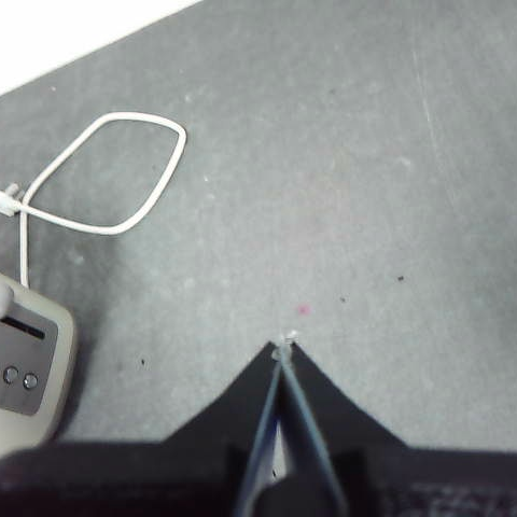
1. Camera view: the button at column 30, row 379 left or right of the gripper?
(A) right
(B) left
B
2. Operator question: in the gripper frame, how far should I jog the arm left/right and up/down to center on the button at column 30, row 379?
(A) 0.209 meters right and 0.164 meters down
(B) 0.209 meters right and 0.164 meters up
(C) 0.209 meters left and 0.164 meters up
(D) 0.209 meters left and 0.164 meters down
D
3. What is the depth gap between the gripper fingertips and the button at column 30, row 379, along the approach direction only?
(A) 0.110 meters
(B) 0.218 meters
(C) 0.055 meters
B
